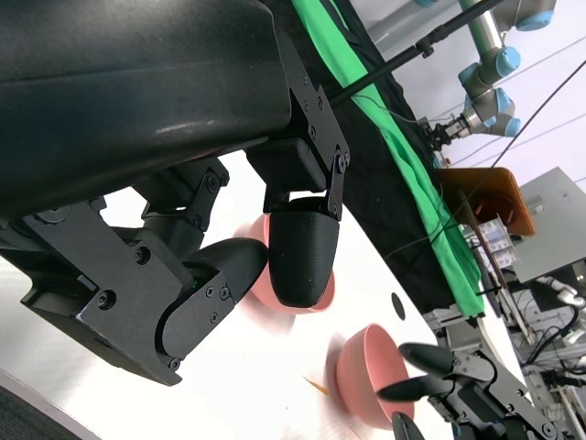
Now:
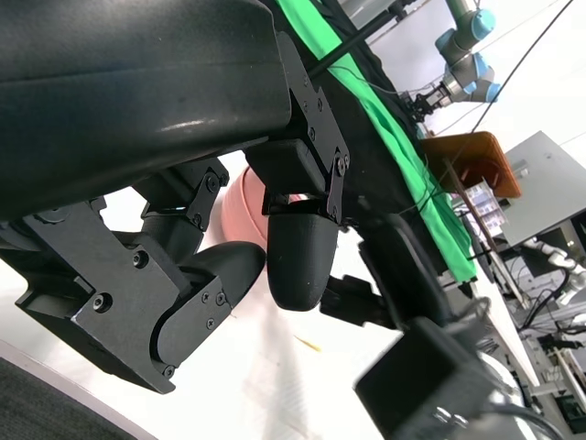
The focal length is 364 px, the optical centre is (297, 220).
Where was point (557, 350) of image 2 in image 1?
[559, 387]
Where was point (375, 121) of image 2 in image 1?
[394, 151]
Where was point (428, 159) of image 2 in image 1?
[443, 190]
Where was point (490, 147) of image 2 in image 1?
[506, 183]
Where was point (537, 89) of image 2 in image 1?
[557, 124]
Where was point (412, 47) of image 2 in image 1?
[434, 74]
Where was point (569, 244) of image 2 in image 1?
[578, 278]
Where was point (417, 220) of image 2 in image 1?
[428, 252]
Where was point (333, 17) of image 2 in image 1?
[360, 45]
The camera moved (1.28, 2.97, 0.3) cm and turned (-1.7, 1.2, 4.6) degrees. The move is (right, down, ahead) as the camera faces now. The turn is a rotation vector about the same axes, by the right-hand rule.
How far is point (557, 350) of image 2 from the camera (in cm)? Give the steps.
In image 1: (559, 387)
Lens distortion: small
Without the rotation = (559, 387) rotated by (1.7, -1.2, -4.6) degrees = (556, 351)
Parallax in x = 556 - 557 = -1 px, too small to triangulate
Depth: about 318.5 cm
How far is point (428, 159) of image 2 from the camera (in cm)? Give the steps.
In image 1: (443, 190)
Lens distortion: small
Without the rotation = (443, 190) rotated by (1.7, -1.2, -4.6) degrees = (431, 168)
Parallax in y = 168 - 159 = 9 px, too small to triangulate
Depth: about 127.4 cm
